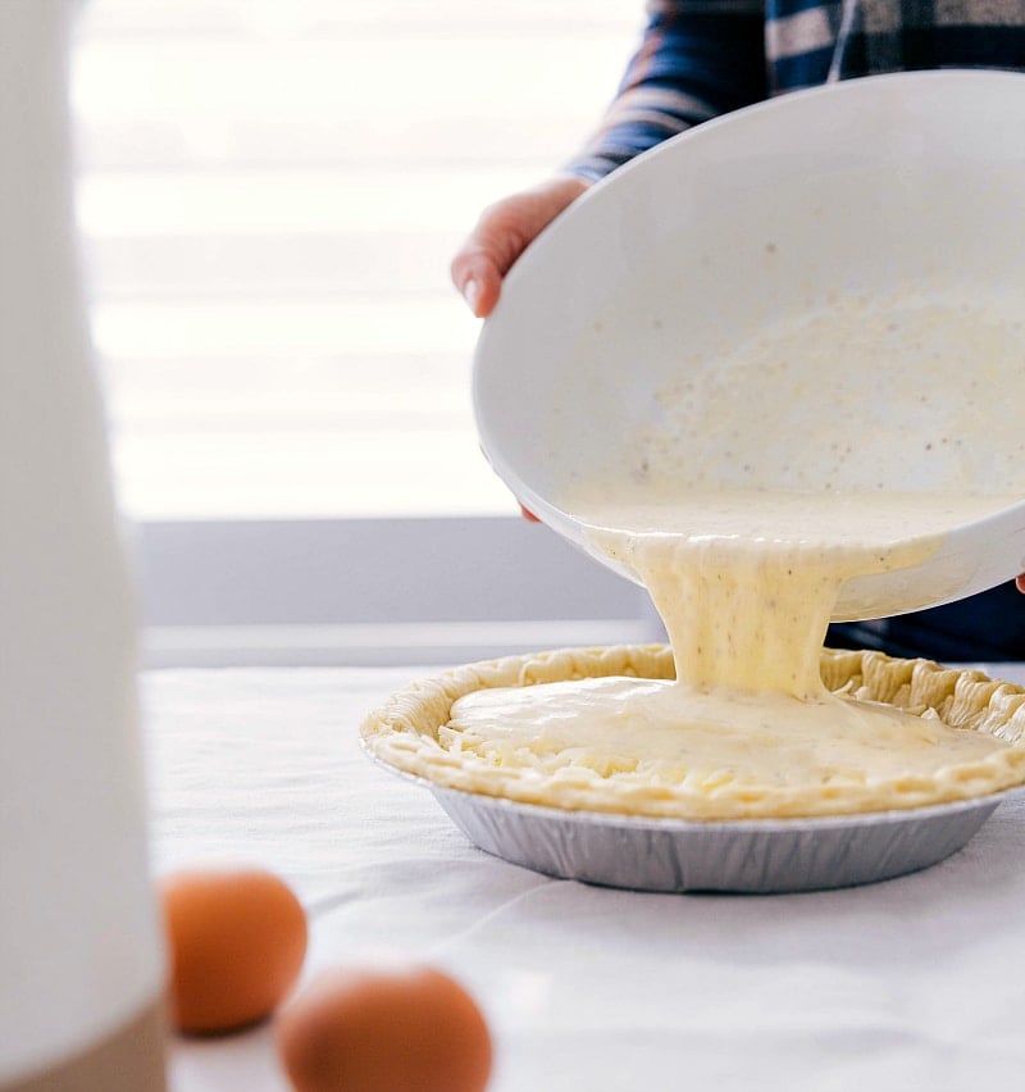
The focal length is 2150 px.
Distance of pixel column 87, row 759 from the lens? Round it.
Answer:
From the viewpoint of this photo, pixel column 87, row 759 is 0.48 m away.
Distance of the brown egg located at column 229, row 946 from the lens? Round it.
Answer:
From the viewpoint of this photo, the brown egg located at column 229, row 946 is 0.59 m away.
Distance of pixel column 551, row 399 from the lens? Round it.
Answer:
From the viewpoint of this photo, pixel column 551, row 399 is 0.88 m away.
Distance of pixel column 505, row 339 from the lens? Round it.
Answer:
From the viewpoint of this photo, pixel column 505, row 339 is 0.87 m away.
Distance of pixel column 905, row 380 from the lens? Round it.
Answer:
From the viewpoint of this photo, pixel column 905, row 380 is 0.87 m away.
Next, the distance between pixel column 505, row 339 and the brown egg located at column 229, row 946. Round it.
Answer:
The actual distance between pixel column 505, row 339 and the brown egg located at column 229, row 946 is close to 0.35 m.
